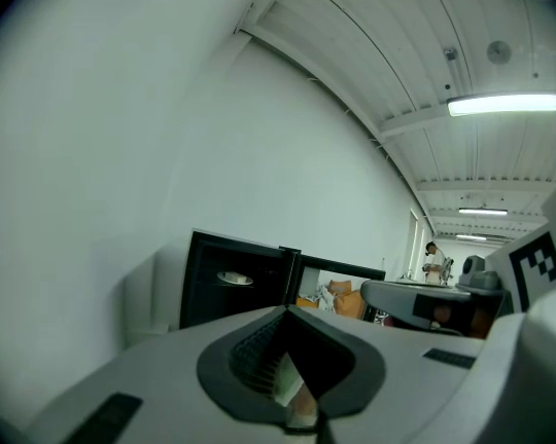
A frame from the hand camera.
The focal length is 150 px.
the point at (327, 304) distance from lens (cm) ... 108.4
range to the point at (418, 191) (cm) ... 255.1
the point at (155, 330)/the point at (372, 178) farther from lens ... point at (372, 178)
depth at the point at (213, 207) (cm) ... 88.2
